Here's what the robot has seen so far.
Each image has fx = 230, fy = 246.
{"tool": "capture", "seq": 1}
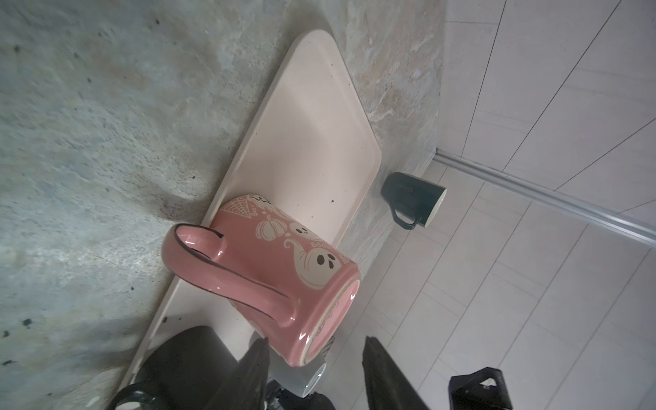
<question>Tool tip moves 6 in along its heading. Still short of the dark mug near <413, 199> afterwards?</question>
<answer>Yes</answer>
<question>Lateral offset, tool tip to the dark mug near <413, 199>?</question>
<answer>Right 7.9 in</answer>
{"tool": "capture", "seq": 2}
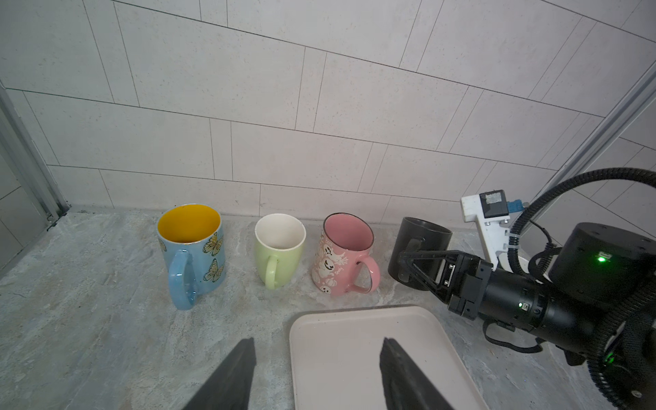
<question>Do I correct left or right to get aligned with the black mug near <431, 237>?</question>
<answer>Right</answer>
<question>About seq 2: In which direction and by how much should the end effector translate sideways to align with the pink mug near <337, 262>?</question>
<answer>Right 1.4 in</answer>
